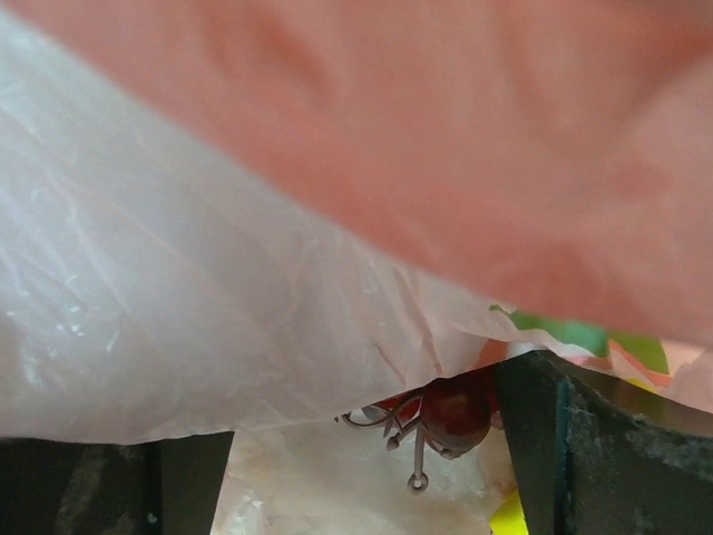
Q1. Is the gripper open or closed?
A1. The gripper is open, with a wide gap between its jaws.

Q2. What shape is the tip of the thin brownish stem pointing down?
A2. Small and round, like a ring

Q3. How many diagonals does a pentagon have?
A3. A pentagon has five diagonals.

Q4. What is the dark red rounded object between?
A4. It is between the two dark gripper jaws, partly under the plastic.

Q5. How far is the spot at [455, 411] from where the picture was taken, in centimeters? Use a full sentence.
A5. The distance between the camera and the spot at [455, 411] comes out to 13.7 cm.

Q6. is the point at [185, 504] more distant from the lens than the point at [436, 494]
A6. no

